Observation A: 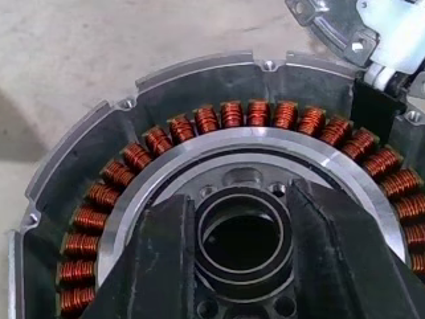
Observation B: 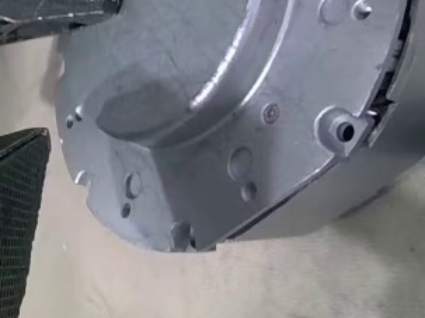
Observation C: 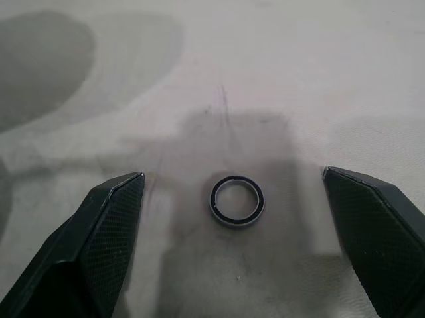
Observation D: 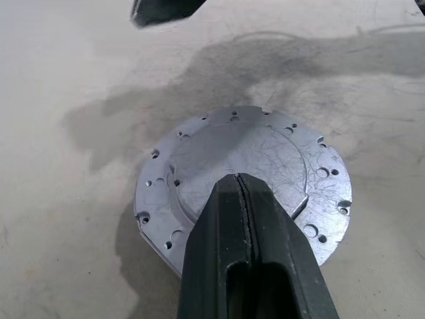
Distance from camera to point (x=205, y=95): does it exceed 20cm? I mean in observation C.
Nope.

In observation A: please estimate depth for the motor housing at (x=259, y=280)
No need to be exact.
9cm.

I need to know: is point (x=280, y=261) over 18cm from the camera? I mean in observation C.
Nope.

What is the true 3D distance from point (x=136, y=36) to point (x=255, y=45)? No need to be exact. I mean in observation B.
3cm.

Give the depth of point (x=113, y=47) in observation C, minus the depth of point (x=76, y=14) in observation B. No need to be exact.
4cm.

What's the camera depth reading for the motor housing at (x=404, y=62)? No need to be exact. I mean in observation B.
8cm.

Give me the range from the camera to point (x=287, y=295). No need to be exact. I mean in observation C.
8cm.

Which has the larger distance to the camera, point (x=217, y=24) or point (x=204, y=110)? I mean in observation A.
Point (x=217, y=24).

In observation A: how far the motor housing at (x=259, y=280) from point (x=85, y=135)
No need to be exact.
5cm.

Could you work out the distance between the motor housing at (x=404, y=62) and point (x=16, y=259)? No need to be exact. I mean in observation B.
6cm.

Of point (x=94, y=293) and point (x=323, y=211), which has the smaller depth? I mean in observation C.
Point (x=94, y=293).

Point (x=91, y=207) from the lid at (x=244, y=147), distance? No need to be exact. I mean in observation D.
8cm.

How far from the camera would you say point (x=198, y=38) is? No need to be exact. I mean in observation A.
17cm.

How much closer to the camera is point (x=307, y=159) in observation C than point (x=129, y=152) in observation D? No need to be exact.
5cm.

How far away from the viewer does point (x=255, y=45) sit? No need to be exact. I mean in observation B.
9cm.

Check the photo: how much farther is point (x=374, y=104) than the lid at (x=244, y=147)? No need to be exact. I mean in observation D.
6cm.

